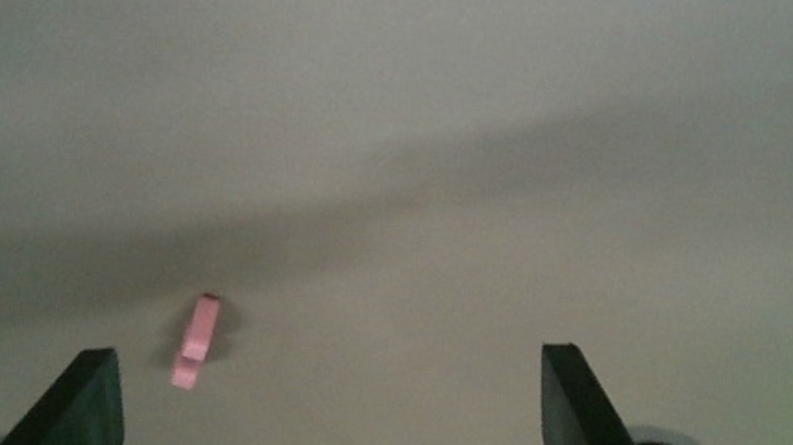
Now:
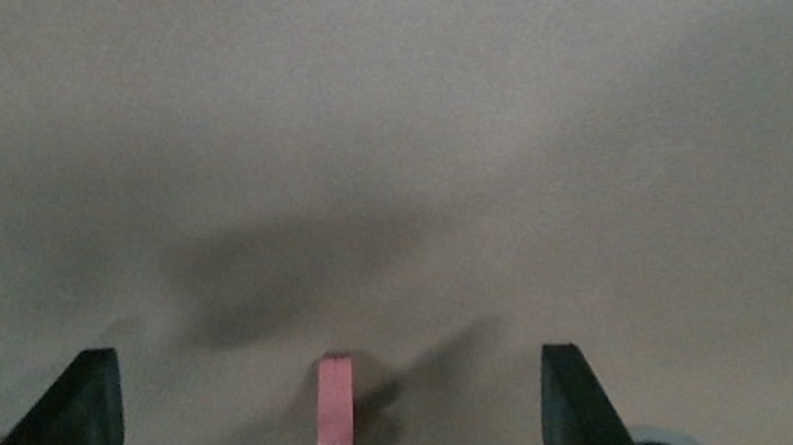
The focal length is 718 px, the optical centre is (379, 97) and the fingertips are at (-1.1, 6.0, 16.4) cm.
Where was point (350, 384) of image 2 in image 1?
[216, 312]
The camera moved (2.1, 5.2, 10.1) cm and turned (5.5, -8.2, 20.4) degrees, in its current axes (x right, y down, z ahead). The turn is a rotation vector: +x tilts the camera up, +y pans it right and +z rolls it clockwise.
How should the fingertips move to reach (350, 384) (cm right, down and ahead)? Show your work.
Match in image 1: (216, 312)
Lens distortion: small
Corrected for the turn = (216, 312) rotated by (-5.5, 8.2, -20.4) degrees = (414, 411)
Parallax in x = 414 - 350 = 64 px
Pixels from centre = 414 - 379 = 35 px
Depth = (focal length · move right - pixels from centre · move ahead) / parallax = (718 · 2.1 - 35 · 10.1) / 64 = (1507.8 - 353.5) / 64 = 1154.3 / 64 = 18.0 cm
Right of the camera = (x - centre x) · depth / focal length = (350 - 379) · 18.0 / 718 = -0.7 cm
Down from the camera = (y - centre y) · depth / focal length = (384 - 97) · 18.0 / 718 = 7.2 cm
From the fingertips = (right, down, depth) - fingertips = (-0.7, 7.2, 18.0) - (-1.1, 6.0, 16.4) = (0.4, 1.2, 1.6) cm
If I closed now, would that point be between the fingertips? no
